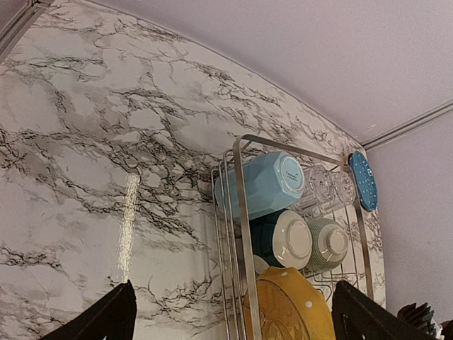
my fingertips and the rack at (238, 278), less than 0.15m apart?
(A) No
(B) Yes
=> (A)
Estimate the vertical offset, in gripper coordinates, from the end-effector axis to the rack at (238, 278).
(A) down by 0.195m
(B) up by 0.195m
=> (A)
